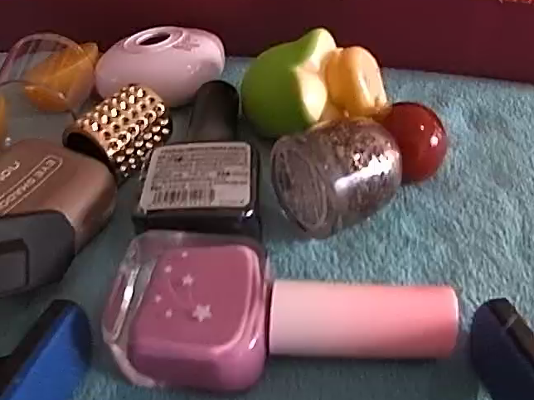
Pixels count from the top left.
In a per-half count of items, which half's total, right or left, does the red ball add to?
right
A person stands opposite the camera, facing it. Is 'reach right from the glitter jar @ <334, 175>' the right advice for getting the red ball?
no
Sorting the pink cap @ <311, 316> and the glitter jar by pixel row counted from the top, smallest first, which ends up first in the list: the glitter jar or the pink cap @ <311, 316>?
the glitter jar
